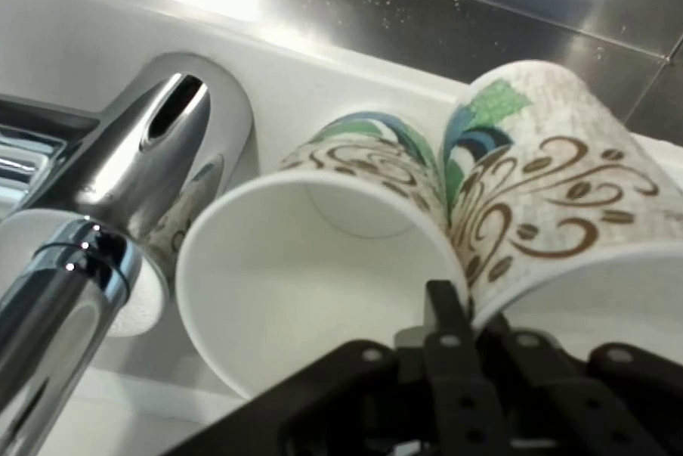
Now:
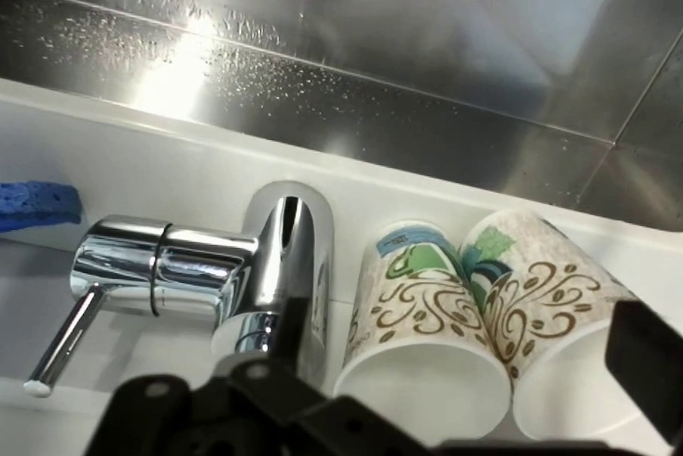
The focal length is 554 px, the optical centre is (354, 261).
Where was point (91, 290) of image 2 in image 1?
out of view
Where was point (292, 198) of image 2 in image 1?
[190, 78]
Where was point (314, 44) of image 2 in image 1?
out of view
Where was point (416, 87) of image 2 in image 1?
out of view
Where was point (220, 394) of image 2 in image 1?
on the gripper
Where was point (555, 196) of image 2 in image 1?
hidden
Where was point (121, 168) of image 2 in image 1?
out of view
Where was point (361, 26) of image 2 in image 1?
out of view
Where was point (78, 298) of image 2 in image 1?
out of view
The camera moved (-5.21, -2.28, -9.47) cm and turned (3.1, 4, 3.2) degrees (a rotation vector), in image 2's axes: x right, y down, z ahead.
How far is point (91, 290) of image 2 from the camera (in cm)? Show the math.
In image 1: out of view, so can't triangulate
Depth by eye: about 25.8 cm
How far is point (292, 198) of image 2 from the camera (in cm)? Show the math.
In image 1: (190, 78)
Lens distortion: small
Without the rotation = (190, 78) rotated by (-3.1, -4, -3.2) degrees = (141, 117)
Shift in x = 141 - 292 = -151 px
Pixels from centre = 141 - 354 = -213 px
Depth = (focal length * move right - pixels from centre * move ahead) / shift = (554 * (-5.21) - (-213) * (-9.47)) / (-151) = (-2886.34 - 2017.11) / (-151) = -4903.45 / (-151) = 32.5 cm
